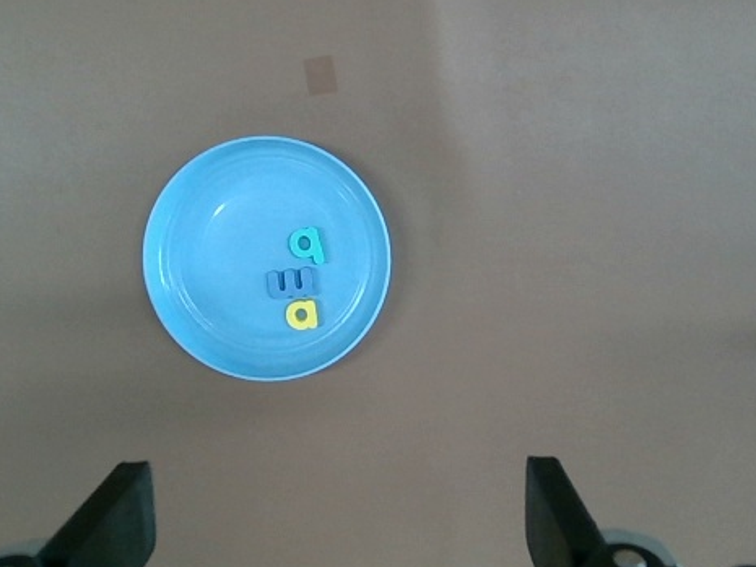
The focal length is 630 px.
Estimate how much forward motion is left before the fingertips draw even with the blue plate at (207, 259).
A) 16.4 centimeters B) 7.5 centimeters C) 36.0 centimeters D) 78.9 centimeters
C
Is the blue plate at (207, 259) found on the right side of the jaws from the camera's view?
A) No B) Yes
A
